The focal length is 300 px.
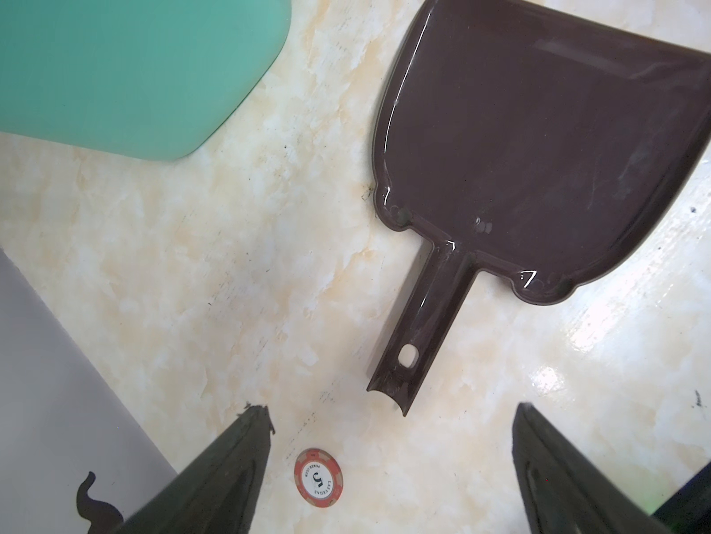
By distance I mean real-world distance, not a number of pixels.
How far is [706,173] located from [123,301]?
0.440m

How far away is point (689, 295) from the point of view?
0.466ft

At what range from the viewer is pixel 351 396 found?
8.75 inches

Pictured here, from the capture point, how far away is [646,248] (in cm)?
14.8

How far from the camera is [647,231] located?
14.0cm

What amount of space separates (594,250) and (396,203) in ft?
0.384

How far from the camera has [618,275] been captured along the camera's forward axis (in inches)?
6.06

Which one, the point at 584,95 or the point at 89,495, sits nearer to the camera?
the point at 584,95

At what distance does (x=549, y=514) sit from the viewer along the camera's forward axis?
0.243ft

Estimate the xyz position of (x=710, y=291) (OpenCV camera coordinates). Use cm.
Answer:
(18.8, 1.2, 13.9)

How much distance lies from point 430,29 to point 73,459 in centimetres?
47.2

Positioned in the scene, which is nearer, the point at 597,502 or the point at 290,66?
the point at 597,502

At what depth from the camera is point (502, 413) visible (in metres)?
0.183

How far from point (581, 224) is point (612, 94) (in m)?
0.068

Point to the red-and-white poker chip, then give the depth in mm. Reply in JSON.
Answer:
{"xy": [319, 475], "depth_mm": 236}

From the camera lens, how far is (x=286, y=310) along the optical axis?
23.8 centimetres

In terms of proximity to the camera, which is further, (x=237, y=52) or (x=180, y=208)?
(x=180, y=208)

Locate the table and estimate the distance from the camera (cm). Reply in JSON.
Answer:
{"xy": [213, 259], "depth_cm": 26.2}

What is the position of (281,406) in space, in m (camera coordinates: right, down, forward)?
(-0.057, 0.102, 0.246)
